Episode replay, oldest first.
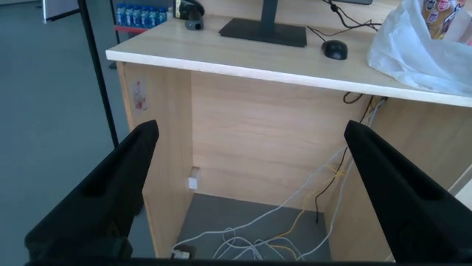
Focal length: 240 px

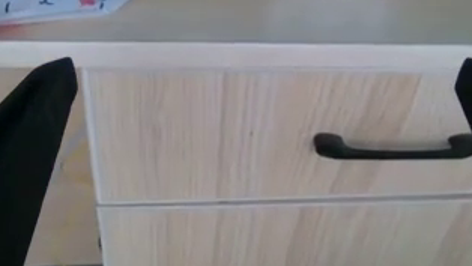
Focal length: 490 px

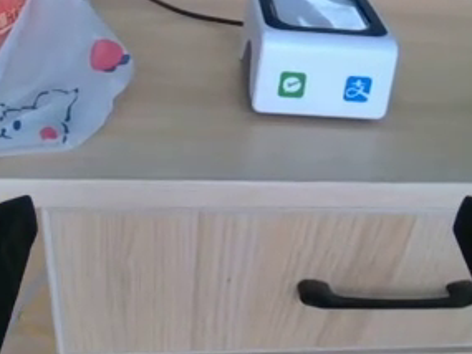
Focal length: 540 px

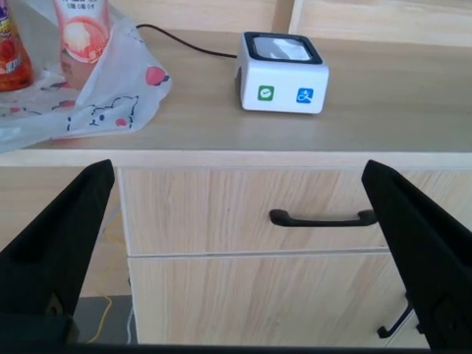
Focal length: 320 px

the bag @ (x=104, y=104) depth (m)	0.31
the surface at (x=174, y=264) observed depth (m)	0.40
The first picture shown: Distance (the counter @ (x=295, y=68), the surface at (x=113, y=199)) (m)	0.45
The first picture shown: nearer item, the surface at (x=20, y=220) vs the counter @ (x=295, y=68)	counter @ (x=295, y=68)
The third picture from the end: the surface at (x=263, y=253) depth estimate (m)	0.46
